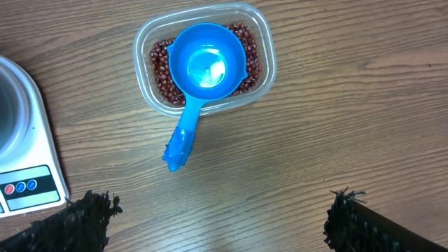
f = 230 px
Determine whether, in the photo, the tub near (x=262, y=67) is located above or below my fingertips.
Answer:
above
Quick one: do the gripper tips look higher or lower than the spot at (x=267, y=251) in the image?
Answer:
higher
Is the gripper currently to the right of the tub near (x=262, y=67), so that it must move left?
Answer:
no
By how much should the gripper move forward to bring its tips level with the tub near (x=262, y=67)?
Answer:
0.203 metres
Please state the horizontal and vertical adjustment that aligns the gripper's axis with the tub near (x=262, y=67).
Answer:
right 0.046 metres, up 0.021 metres
